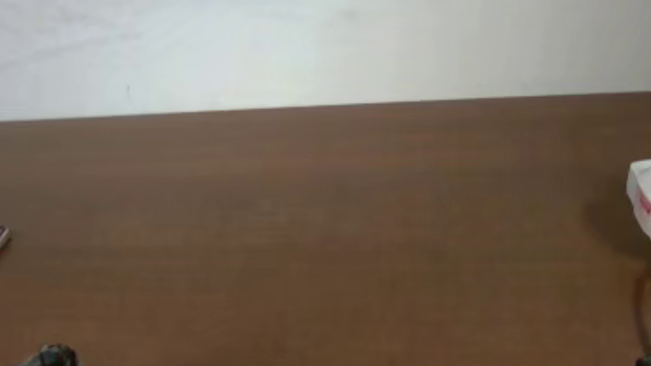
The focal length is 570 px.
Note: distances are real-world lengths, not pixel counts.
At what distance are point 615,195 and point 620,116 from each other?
14.7cm

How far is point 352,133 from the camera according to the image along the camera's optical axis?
56.4 cm

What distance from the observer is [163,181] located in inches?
20.71

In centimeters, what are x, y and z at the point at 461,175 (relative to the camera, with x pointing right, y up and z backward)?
(11.4, 0.6, -46.9)

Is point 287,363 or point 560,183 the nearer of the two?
point 287,363

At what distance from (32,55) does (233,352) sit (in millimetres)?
487

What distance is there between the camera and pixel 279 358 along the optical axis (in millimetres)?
325

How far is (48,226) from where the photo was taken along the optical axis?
0.480 meters

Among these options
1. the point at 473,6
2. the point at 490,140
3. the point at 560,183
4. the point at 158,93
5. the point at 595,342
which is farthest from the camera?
the point at 158,93

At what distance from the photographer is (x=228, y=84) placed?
63.6 cm

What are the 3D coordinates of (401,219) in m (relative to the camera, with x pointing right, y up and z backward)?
(0.058, -0.028, -0.427)

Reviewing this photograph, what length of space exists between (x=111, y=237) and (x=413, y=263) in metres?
0.239

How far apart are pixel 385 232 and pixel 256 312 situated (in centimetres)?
11.3

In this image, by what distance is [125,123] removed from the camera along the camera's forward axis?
0.653 meters

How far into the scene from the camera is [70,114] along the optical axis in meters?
0.684

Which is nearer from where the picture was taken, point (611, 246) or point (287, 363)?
point (287, 363)

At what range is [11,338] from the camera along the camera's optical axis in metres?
0.366

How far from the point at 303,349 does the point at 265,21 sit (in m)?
0.377

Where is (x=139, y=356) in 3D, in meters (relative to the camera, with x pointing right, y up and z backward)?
(-0.108, -0.101, -0.340)

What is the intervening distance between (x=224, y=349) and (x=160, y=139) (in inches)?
12.77

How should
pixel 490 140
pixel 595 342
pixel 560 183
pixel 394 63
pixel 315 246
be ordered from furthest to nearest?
1. pixel 394 63
2. pixel 490 140
3. pixel 560 183
4. pixel 315 246
5. pixel 595 342

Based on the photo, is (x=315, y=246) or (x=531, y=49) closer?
(x=315, y=246)

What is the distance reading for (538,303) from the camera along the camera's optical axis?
33.2 centimetres
